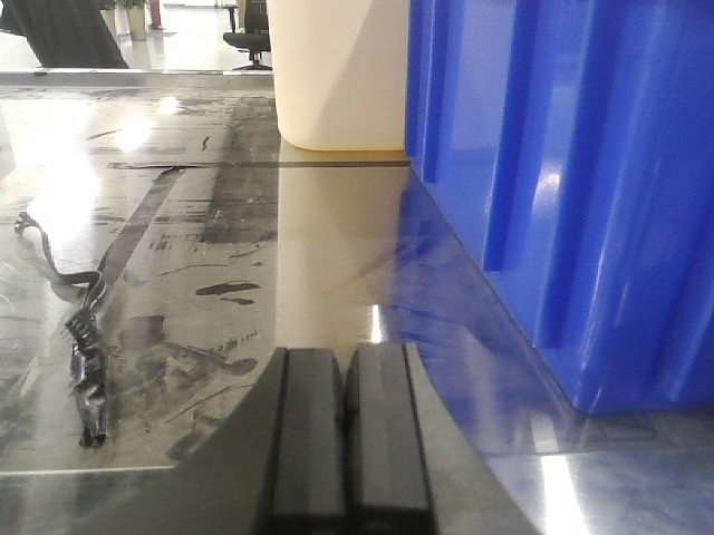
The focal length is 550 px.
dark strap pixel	84,336
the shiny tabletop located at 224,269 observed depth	30.7 centimeters
